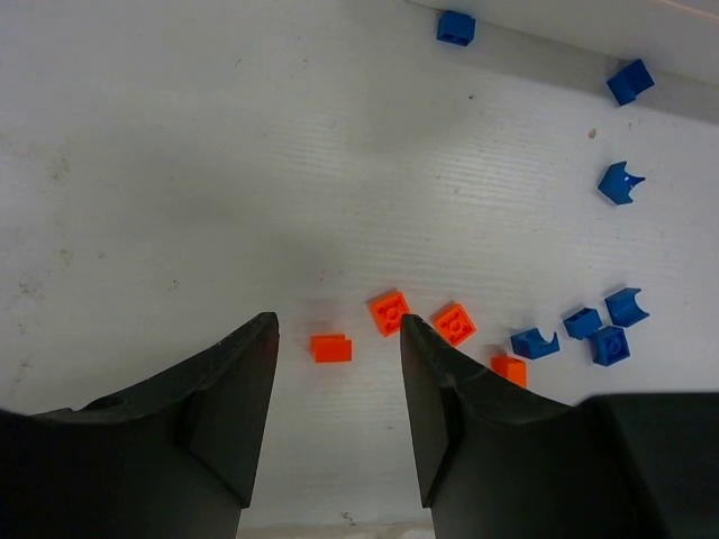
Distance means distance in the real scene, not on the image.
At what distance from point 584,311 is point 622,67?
13.2 centimetres

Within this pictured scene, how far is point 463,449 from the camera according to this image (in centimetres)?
6.7

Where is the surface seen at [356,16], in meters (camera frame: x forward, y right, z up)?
(0.201, -0.003, 0.120)

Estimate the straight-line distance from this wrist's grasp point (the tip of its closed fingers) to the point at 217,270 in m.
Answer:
0.072

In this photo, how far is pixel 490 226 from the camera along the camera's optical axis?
218mm

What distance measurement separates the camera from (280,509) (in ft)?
0.648

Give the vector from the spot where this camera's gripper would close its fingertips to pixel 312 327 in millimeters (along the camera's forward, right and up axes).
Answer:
(50, -16, -7)

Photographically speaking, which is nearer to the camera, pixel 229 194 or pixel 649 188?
pixel 229 194

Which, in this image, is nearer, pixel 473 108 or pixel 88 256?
pixel 88 256

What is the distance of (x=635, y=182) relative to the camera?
0.229m

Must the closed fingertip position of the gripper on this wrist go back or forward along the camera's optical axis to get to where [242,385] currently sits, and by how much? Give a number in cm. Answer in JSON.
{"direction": "back", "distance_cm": 4.5}

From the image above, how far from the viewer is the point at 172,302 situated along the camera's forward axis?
0.186 m

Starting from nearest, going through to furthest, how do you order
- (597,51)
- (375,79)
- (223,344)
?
1. (223,344)
2. (375,79)
3. (597,51)

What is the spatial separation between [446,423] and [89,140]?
0.181m

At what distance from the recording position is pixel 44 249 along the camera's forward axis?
17.5 centimetres

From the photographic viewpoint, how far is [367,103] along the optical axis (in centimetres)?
20.3

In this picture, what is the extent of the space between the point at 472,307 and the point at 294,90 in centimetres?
13.1

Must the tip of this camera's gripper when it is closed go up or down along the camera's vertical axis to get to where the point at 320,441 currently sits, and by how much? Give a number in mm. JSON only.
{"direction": "down", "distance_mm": 60}

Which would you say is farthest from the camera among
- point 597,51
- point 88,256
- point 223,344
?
point 597,51

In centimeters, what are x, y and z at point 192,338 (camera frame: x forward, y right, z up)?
(18.8, -7.3, -2.7)

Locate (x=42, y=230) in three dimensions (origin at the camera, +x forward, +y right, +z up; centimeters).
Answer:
(17.5, -12.9, 1.8)

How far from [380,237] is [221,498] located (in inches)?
5.39

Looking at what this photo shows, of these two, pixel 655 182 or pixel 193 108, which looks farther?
pixel 655 182

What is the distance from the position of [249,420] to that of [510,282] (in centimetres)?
15.4

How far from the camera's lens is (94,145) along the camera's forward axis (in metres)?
0.178

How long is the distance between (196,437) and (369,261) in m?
0.137

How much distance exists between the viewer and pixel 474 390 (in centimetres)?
8.3
